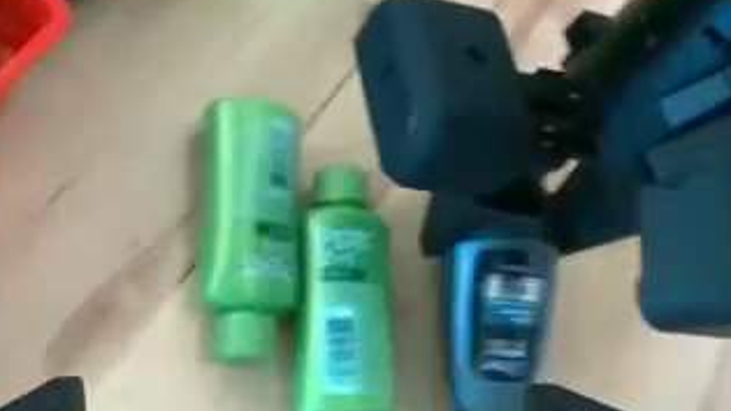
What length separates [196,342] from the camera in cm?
27.2

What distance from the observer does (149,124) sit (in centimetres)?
29.2

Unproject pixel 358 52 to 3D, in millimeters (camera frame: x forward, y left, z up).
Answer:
(248, 3, 48)

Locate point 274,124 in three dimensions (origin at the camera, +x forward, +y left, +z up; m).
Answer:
(0.288, 0.035, 0.030)

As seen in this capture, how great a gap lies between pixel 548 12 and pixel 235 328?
252 millimetres

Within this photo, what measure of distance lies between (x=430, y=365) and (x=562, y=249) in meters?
0.070

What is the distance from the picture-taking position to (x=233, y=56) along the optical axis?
12.60 inches

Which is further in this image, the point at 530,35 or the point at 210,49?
the point at 530,35

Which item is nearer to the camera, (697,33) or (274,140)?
(697,33)

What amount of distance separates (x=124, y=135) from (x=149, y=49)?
4.0cm

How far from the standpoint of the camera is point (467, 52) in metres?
0.234

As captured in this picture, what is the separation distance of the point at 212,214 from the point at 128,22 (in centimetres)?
9.5

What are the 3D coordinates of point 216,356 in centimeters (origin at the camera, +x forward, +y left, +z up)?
(26.2, 5.3, -5.4)

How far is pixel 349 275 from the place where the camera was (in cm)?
28.2

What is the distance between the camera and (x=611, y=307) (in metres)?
0.373

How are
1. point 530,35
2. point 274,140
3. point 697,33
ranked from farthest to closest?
1. point 530,35
2. point 274,140
3. point 697,33

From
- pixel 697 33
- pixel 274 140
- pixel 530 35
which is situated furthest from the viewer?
pixel 530 35

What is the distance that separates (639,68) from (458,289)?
100 millimetres

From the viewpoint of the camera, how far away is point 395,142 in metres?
0.223

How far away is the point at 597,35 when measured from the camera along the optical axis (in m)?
0.258

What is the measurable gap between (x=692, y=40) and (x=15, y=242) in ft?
0.724

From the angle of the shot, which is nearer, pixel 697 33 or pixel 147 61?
pixel 697 33

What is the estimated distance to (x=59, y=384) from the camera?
9.5 cm
